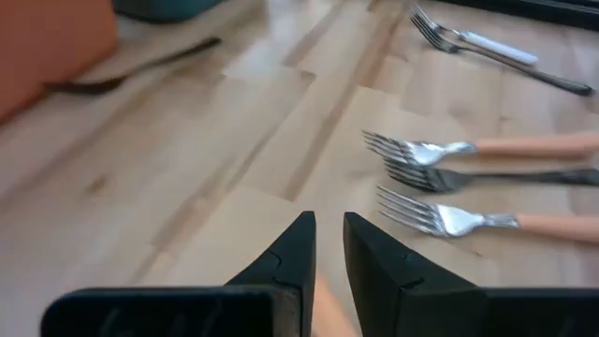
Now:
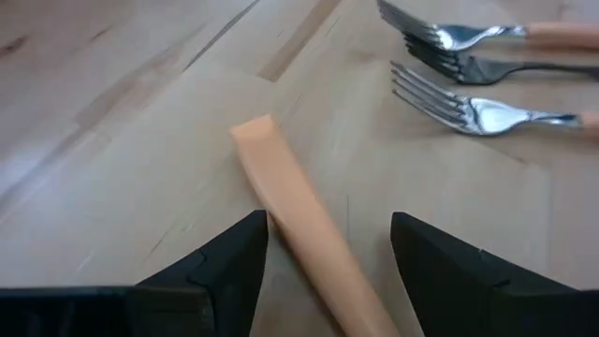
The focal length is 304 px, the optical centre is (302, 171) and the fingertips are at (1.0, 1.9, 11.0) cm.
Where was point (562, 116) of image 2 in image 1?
[506, 219]
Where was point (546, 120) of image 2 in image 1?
[497, 222]
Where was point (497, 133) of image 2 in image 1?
[460, 235]
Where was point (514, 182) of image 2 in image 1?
[475, 273]
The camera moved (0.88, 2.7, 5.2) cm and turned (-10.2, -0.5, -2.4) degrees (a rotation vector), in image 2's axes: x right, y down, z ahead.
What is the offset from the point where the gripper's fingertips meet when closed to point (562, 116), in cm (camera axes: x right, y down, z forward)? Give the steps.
In image 1: (506, 219)
Lens distortion: small
Without the rotation = (506, 219) rotated by (10.2, 0.5, 2.4) degrees = (506, 173)
Parallax in y = 173 - 116 = 57 px
Pixels from centre = 173 - 171 = 2 px
Depth = (focal length · move down - pixels from centre · move ahead) / parallax = (304 · 2.7 - 2 · 5.2) / 57 = (820.8 - 10.4) / 57 = 810.4 / 57 = 14.2 cm
Right of the camera ≈ 12.4 cm
Down from the camera ≈ -2.6 cm
From the fingertips = (right, down, depth) - fingertips = (12.4, -2.6, 14.2) - (1.0, 1.9, 11.0) = (11.4, -4.5, 3.2) cm
Between the fingers? no
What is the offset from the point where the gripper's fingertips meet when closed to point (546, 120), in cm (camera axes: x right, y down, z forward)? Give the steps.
In image 1: (497, 222)
Lens distortion: small
Without the rotation = (497, 222) rotated by (10.2, 0.5, 2.4) degrees = (496, 176)
Parallax in y = 176 - 120 = 56 px
Pixels from centre = 176 - 171 = 5 px
Depth = (focal length · move down - pixels from centre · move ahead) / parallax = (304 · 2.7 - 5 · 5.2) / 56 = (820.8 - 26) / 56 = 794.8 / 56 = 14.2 cm
Right of the camera ≈ 11.6 cm
Down from the camera ≈ -2.4 cm
From the fingertips = (right, down, depth) - fingertips = (11.6, -2.4, 14.2) - (1.0, 1.9, 11.0) = (10.6, -4.3, 3.2) cm
Between the fingers? no
